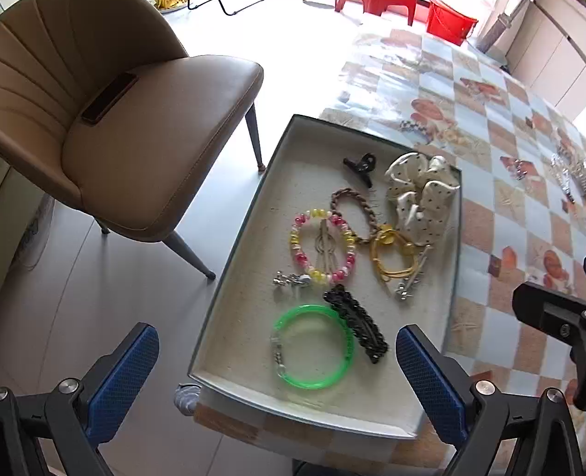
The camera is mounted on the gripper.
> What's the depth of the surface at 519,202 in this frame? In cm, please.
32.2 centimetres
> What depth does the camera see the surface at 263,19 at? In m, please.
1.384 metres
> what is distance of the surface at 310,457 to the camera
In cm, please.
21.7 centimetres
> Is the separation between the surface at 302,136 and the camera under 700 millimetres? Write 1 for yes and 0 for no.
1
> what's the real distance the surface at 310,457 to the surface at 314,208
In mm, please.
256 millimetres
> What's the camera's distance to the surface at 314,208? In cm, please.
29.8 centimetres
